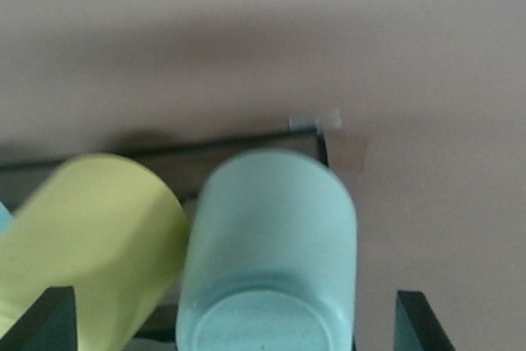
[request] How far is it from the fingertips to the light blue cup at (265,320)? I need it in centimeters. A rough figure will do. Tell me briefly.
[reply] The distance separating the light blue cup at (265,320) from the fingertips is 1 centimeter.
